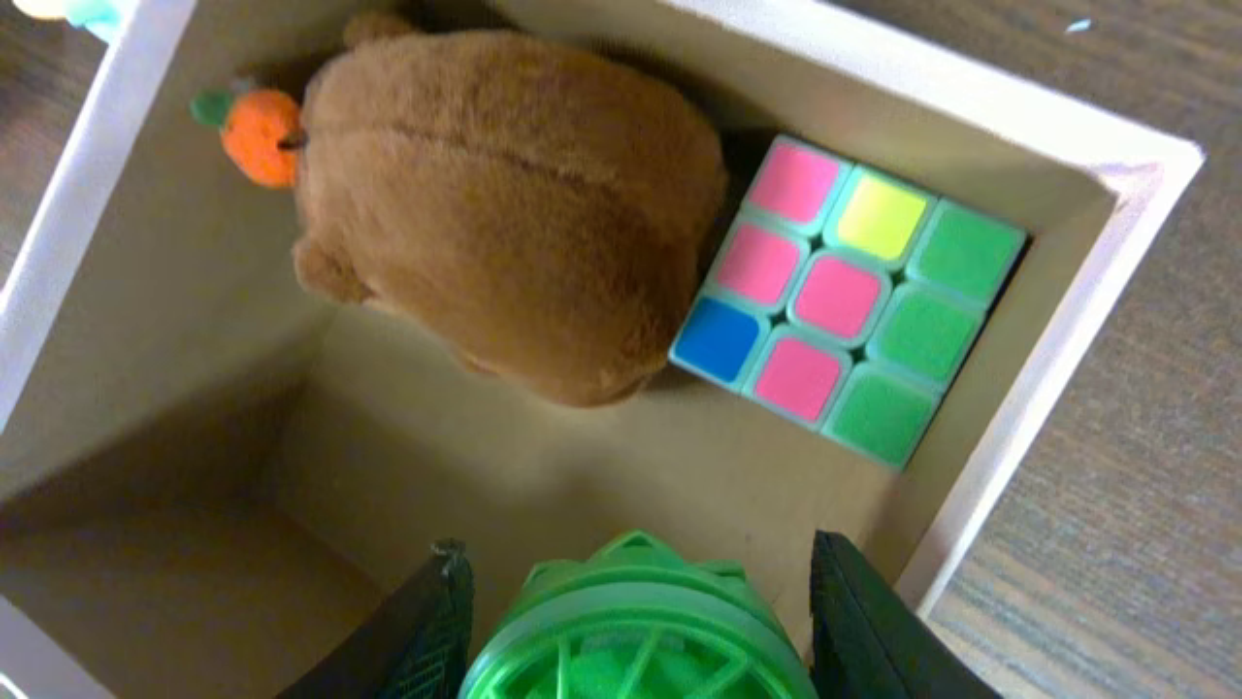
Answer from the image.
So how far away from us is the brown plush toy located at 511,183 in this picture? Depth: 0.107m.
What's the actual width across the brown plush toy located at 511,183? I'd estimate 0.060m.
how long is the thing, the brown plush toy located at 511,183 Best guess, 0.087m.
